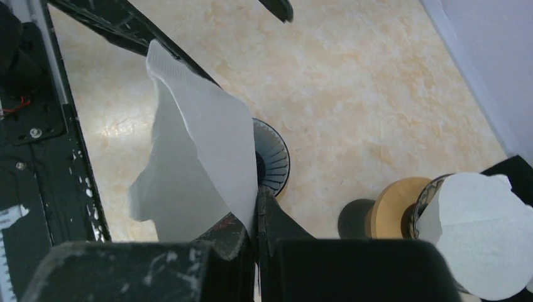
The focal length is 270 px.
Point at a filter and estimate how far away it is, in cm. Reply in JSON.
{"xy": [273, 158], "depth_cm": 30.9}
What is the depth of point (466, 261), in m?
0.247
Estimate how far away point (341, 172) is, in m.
0.462
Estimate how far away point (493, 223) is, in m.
0.267
